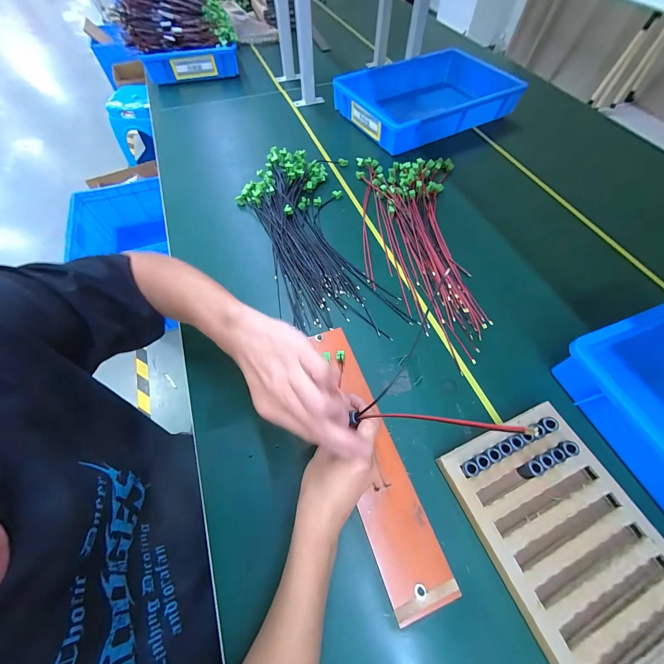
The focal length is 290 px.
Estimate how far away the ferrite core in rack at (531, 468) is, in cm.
34.9
